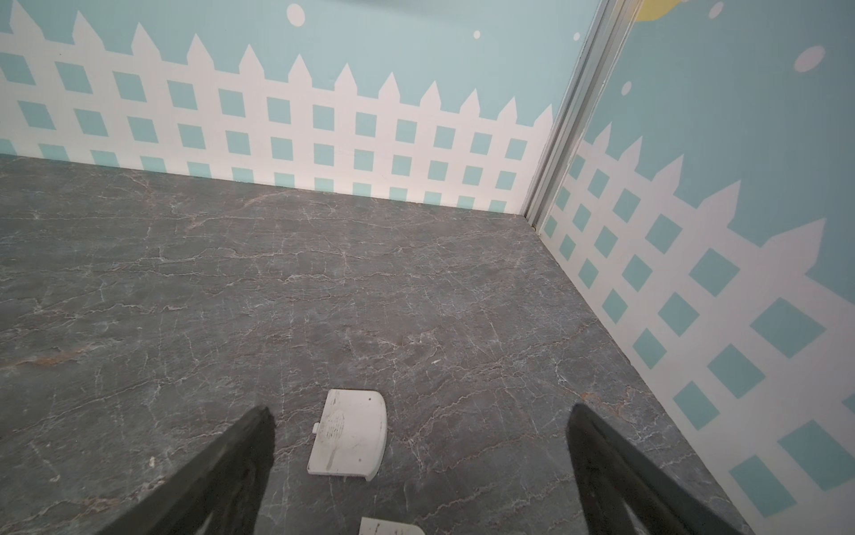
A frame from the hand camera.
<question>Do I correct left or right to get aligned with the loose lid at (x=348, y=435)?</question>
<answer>Should be left.</answer>
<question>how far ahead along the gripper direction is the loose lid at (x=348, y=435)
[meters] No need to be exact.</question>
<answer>0.06 m or so.</answer>
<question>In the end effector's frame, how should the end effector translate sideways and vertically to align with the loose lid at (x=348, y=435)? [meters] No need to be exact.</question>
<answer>You'd move 0.04 m to the left and 0.09 m down.</answer>
